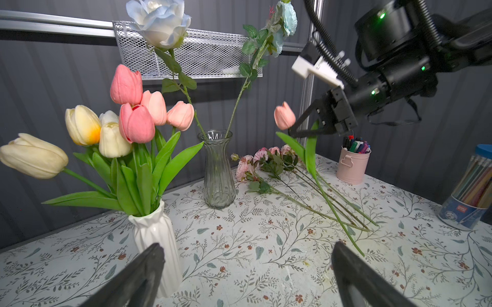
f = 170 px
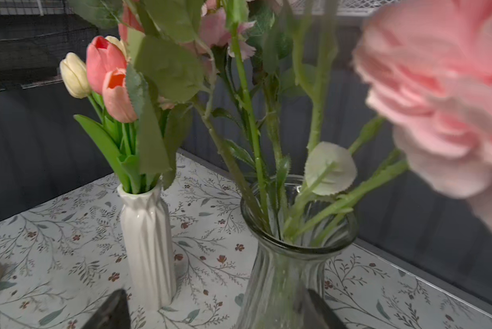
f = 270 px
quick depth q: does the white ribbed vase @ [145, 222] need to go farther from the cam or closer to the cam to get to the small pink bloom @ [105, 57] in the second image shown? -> closer
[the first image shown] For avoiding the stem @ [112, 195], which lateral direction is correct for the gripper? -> right
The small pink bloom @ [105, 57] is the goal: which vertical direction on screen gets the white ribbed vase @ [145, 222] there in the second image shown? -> up
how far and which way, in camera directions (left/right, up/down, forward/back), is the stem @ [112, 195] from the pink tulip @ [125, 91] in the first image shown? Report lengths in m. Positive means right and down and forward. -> [-0.033, 0.124, 0.021]
